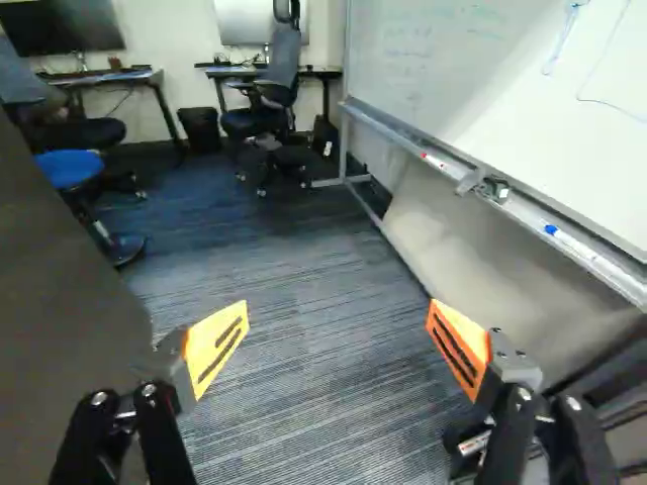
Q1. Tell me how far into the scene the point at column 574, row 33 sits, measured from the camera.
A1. Estimated at 48.4 centimeters.

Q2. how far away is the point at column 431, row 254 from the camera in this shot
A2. 129.0 centimeters from the camera.

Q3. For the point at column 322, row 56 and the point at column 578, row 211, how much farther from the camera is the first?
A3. by 210.4 centimeters

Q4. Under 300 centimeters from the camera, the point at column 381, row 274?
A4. Yes.

